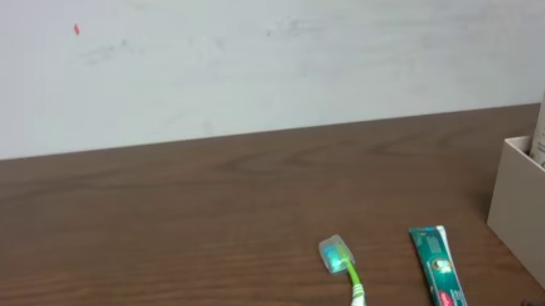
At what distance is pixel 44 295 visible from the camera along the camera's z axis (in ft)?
1.19

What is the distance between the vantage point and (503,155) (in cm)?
34.0

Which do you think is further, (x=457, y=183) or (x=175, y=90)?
(x=175, y=90)

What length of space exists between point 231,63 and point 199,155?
0.14 metres

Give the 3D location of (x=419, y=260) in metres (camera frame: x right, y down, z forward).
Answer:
(0.131, 0.095, 0.349)

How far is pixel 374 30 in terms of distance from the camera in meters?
0.58

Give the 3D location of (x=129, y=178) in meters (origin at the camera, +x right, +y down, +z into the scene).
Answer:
(-0.183, 0.034, 0.545)

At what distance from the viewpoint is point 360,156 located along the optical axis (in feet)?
1.75

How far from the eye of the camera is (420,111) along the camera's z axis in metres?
0.64

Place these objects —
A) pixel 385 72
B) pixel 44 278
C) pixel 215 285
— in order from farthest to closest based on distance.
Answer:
pixel 385 72 → pixel 44 278 → pixel 215 285

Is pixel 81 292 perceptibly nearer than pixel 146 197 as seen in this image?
Yes

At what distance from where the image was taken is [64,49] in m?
0.58

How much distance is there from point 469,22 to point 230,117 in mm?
376

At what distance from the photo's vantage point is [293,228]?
41.2 cm

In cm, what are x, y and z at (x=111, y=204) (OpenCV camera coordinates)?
(-18.6, 6.1, 49.1)

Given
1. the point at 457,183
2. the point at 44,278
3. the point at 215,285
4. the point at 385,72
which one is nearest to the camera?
the point at 215,285

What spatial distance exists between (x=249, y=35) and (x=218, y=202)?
9.55 inches

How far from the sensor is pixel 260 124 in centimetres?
63.6

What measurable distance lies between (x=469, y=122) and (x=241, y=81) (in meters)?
0.34

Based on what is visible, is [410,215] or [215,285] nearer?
[215,285]

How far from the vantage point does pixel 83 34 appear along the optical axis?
22.50 inches

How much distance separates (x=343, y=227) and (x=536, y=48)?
45.0 cm

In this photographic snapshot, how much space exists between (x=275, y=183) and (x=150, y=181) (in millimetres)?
161
